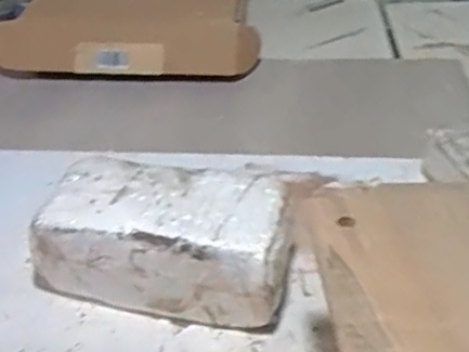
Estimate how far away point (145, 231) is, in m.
0.63
